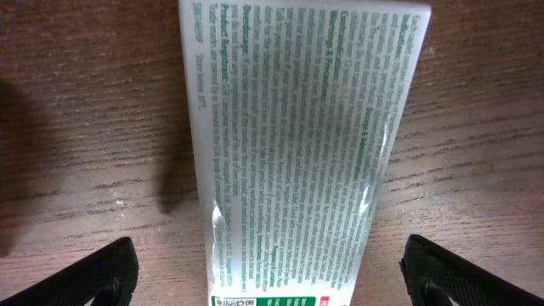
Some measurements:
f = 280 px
Q: fingertip offset to the small white-and-green box located at [297, 144] in gripper frame?
7 mm to the right, then 45 mm up, then 11 mm back
